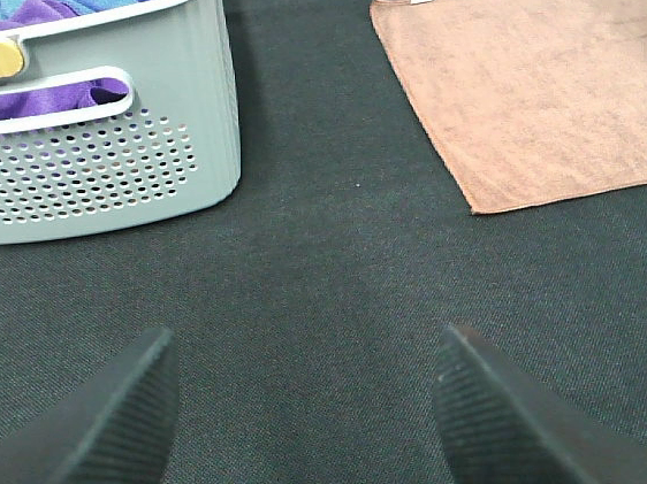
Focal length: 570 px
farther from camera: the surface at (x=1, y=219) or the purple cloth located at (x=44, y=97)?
The surface at (x=1, y=219)
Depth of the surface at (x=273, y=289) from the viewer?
42.6cm
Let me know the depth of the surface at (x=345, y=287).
42.6cm
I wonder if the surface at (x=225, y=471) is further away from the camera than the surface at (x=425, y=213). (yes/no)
No
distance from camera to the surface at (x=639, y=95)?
55.1cm
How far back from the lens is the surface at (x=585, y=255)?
44.1cm
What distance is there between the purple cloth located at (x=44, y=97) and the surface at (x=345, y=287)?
24.4cm
